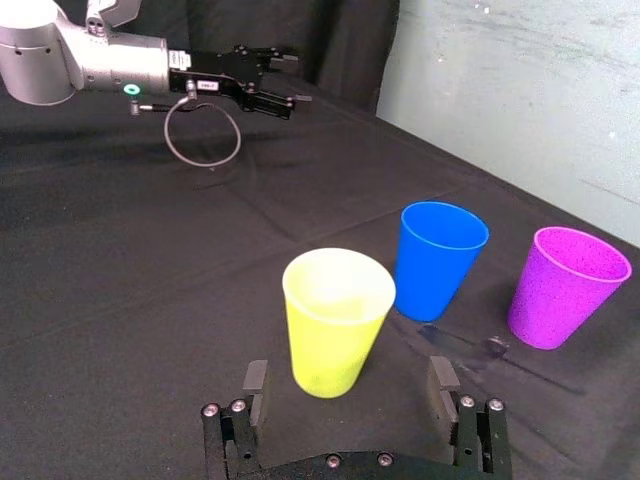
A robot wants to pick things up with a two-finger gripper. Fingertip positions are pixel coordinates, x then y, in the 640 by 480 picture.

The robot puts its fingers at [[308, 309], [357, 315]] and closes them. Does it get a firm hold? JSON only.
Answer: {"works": false, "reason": "too_narrow"}

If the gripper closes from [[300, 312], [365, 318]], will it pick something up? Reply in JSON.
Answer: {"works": false, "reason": "too_narrow"}

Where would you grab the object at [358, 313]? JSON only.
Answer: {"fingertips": [[264, 306], [402, 332]]}

